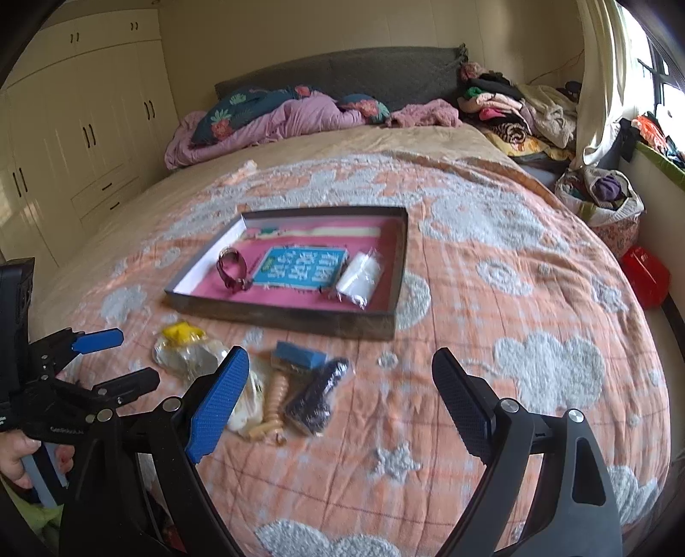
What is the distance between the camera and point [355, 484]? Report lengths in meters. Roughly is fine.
Estimated at 0.16 meters.
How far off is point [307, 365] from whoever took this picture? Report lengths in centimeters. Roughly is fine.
The camera is 22 centimeters from point [307, 365].
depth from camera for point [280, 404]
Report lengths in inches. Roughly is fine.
The camera is 8 inches from point [280, 404].
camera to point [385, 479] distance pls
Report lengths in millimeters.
Roughly 154 millimeters.
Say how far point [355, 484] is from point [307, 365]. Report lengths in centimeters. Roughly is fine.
Just about 11 centimeters.
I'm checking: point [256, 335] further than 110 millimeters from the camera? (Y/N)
Y
